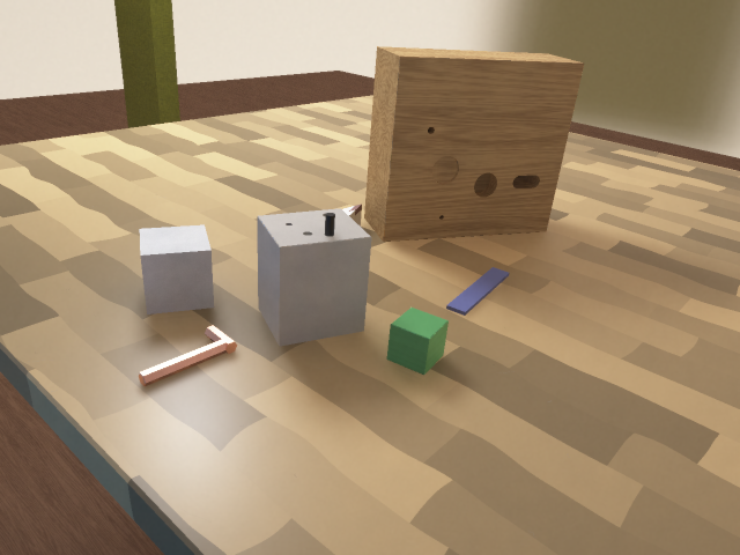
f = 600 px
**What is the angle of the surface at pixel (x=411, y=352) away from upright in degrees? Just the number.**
0

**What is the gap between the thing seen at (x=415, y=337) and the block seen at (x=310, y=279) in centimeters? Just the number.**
3.2

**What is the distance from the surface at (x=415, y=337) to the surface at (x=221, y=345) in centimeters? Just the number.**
12.8

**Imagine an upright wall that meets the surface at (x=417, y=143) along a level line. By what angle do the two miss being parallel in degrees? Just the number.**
0

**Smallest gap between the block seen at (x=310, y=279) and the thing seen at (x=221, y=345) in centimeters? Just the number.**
2.8

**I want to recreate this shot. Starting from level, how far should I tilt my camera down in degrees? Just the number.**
27

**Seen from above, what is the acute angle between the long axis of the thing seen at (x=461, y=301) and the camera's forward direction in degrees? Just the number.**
32

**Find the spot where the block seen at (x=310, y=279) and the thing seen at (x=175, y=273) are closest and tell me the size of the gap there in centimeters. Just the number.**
3.3

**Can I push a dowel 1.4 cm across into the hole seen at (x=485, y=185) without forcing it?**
yes

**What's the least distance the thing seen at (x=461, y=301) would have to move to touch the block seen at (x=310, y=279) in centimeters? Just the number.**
7.6

